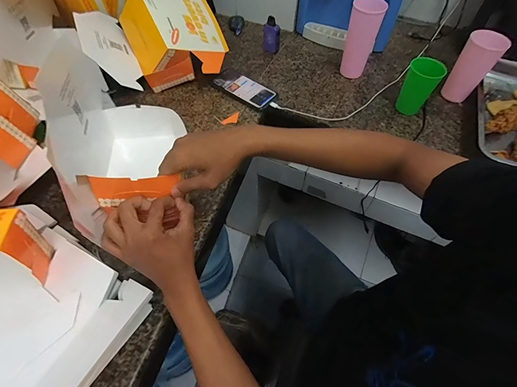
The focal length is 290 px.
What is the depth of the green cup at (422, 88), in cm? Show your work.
Edge pixels: (436, 59), (397, 111)
True size: about 14.6 cm
Size in the image = sqrt((436 - 397)^2 + (111 - 59)^2) = 65 px
Depth = focal length * true size / size in the image = 290 * 14.6 / 65 = 65.1 cm
